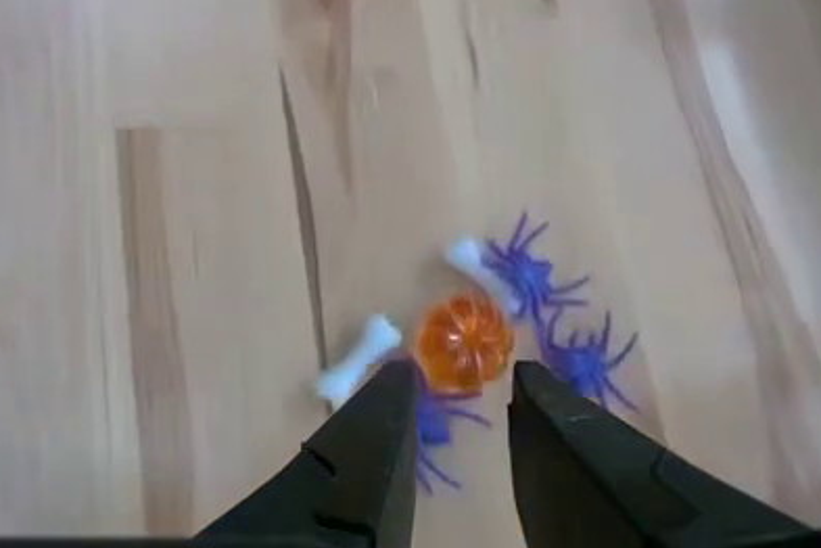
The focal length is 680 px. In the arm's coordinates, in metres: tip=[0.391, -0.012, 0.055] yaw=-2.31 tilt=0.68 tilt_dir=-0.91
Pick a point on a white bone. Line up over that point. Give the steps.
White bone: at (381, 339)
Where the gripper would land: (417, 437)
Offset right in the picture ≈ -0.010 m
Offset up in the picture ≈ 0.023 m
Picture right, in the arm's axes = (cos(yaw), sin(yaw)) = (cos(-2.31), sin(-2.31)) = (-0.674, -0.739)
Picture up, in the arm's axes = (-sin(yaw), cos(yaw)) = (0.739, -0.674)
Move = offset right × picture right + offset up × picture up = -0.010 × (-0.674, -0.739) + 0.023 × (0.739, -0.674) = (0.024, -0.008) m
Target = tip + move = (0.391, -0.012) + (0.024, -0.008) = (0.415, -0.020) m
Length of the move = √(0.024² + (-0.008)²) = 0.025 m
Already lined up (within 0.02 m)? 0.025 ≥ 0.02, so no
